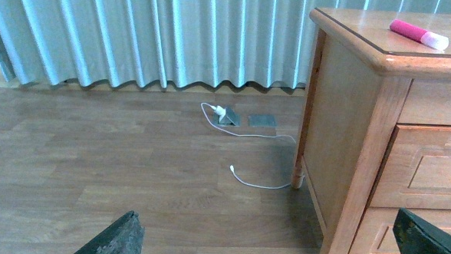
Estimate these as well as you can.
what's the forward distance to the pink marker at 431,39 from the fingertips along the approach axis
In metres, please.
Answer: 0.341 m ahead.
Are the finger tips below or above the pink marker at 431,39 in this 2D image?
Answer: In the 2D image, the finger tips are below the pink marker at 431,39.
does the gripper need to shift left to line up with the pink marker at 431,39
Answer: nope
